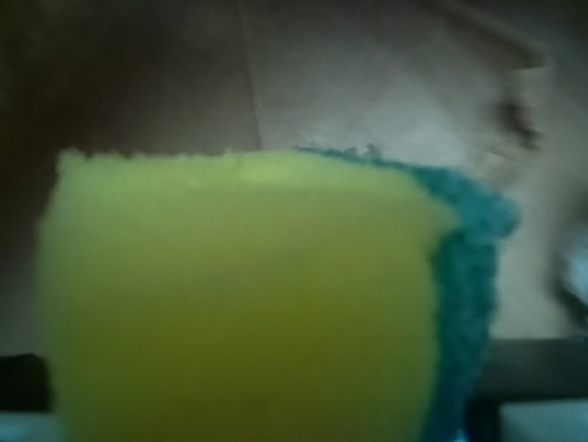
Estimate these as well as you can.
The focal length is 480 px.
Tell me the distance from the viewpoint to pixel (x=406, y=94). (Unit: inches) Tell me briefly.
In this image, the depth of pixel (x=406, y=94) is roughly 3.8 inches.
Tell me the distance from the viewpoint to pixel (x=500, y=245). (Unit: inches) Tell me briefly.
In this image, the depth of pixel (x=500, y=245) is roughly 3.7 inches.
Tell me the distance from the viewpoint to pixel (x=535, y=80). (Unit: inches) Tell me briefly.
In this image, the depth of pixel (x=535, y=80) is roughly 3.8 inches.
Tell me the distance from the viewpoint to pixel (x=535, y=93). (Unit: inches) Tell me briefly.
In this image, the depth of pixel (x=535, y=93) is roughly 3.8 inches.
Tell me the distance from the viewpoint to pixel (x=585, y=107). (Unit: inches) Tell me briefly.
In this image, the depth of pixel (x=585, y=107) is roughly 3.8 inches.
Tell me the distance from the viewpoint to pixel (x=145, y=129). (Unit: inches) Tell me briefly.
In this image, the depth of pixel (x=145, y=129) is roughly 3.9 inches.
